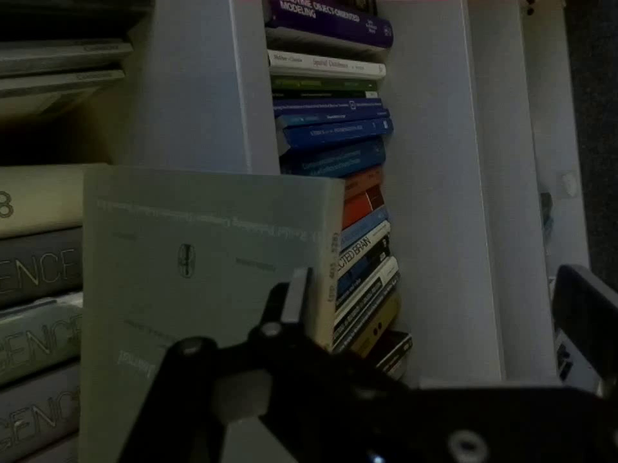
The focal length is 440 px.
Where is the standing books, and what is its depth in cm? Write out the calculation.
Pixel: (14, 276)
Endpoints: (6, 240), (17, 303)
Apparent size = √((17 − 6)² + (303 − 240)²) = 64 px
Physical size ≈ 3.7 cm
Depth = focal length × physical size / apparent size = 440 × 3.7 / 64 = 25.4 cm
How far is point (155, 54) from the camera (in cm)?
27.3
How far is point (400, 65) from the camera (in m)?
0.609
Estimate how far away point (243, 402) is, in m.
0.108
